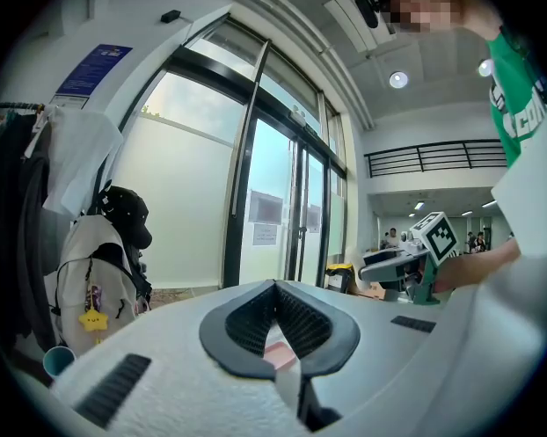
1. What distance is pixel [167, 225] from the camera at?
79 centimeters
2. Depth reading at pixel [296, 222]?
160 centimeters
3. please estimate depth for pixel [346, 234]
267 centimeters
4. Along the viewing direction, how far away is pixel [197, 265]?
92 centimeters
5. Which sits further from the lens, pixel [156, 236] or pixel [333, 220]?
Pixel [333, 220]
